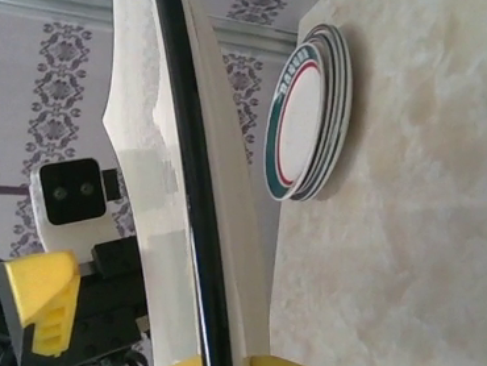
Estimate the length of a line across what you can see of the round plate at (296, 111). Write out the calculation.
Real span ≈ 18.1 cm
Edges: (279, 199), (309, 43)
Span in pixels = √((309 - 279)² + (199 - 43)²) = 159 px
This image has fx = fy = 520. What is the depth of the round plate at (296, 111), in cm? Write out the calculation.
Depth = focal length · real span / span in pixels = 520 · 18.1 / 159 = 59.2 cm
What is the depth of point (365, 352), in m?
0.448
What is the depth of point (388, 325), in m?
0.414
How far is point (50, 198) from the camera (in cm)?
33.6
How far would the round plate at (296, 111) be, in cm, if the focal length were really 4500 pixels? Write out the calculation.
Depth = focal length · real span / span in pixels = 4500 · 18.1 / 159 = 512.3 cm
